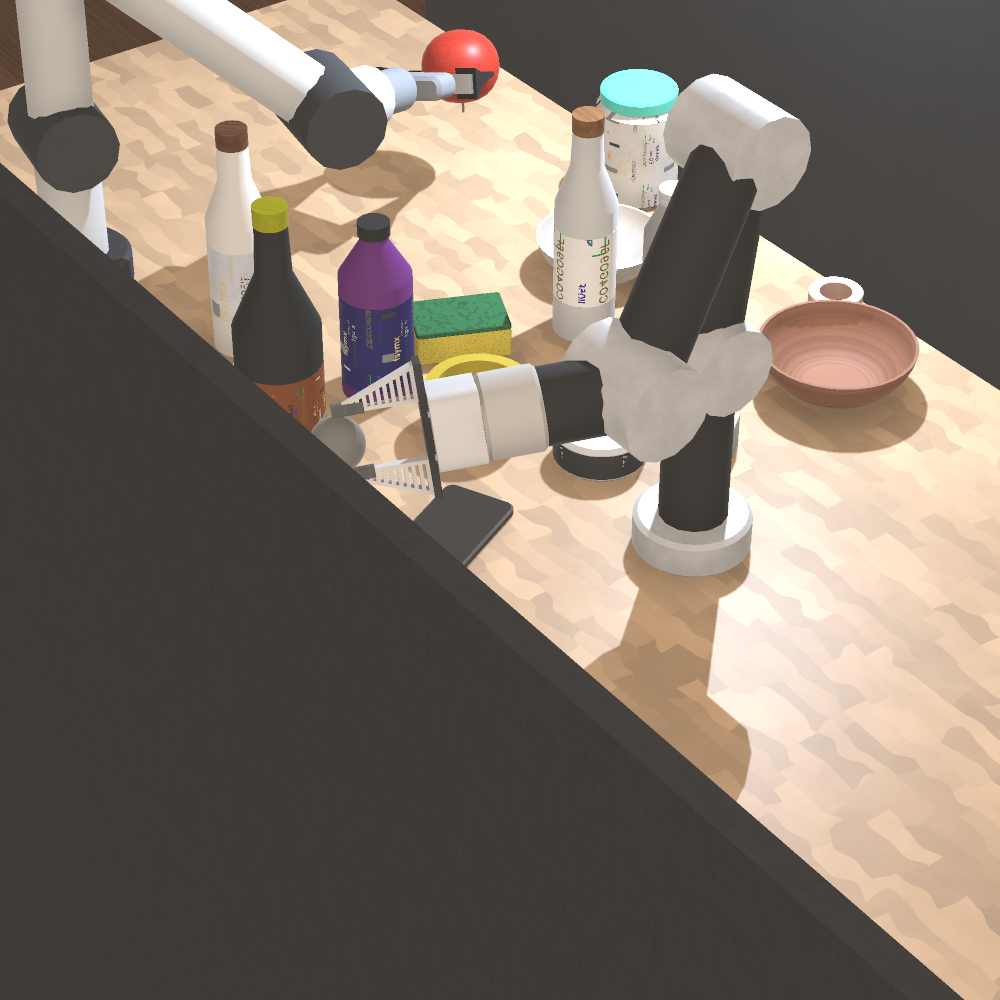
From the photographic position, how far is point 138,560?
1.760 m

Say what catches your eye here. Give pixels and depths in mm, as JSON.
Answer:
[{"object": "ball", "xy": [342, 438], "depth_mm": 1903}, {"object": "bottle", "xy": [584, 232], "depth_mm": 2413}]

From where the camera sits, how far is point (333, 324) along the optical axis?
8.243ft

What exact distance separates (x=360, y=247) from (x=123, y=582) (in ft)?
2.015

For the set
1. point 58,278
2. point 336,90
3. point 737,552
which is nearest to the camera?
point 58,278

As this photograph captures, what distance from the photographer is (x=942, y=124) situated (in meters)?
2.509

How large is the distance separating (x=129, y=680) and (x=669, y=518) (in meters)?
0.542

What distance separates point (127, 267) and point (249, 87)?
25.1 centimetres

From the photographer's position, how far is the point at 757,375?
2.111 meters

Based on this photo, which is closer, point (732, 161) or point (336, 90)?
point (732, 161)

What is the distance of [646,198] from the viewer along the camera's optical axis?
2669 mm

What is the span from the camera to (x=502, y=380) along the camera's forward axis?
190.8 cm

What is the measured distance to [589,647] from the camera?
2.131 meters

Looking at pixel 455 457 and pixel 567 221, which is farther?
pixel 567 221

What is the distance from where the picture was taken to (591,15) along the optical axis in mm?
2927

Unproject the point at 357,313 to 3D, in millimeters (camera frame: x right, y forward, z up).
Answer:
(-129, 2344, 168)

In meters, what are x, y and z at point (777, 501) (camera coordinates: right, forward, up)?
(0.245, 2.288, -0.001)

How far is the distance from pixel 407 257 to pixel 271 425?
111.3 cm
